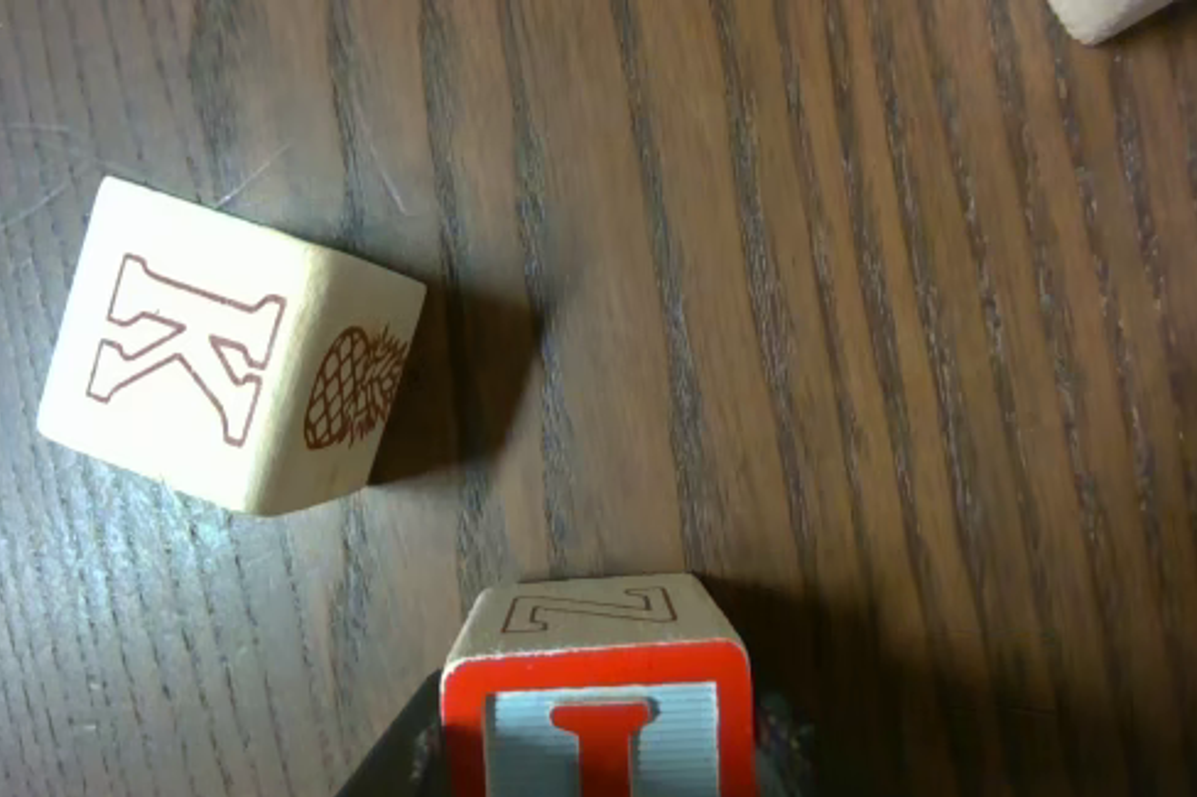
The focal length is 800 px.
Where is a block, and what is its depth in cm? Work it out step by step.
Position in the image: (231, 347)
Endpoints: (181, 489), (268, 228)
Apparent size = √((268 − 181)² + (489 − 228)²) = 275 px
Real size ≈ 2.9 cm
Depth = focal length × real size ÷ apparent size = 800 × 2.9 ÷ 275 = 8.4 cm
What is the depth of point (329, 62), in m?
0.11
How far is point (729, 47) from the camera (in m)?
0.10
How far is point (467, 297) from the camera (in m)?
0.11
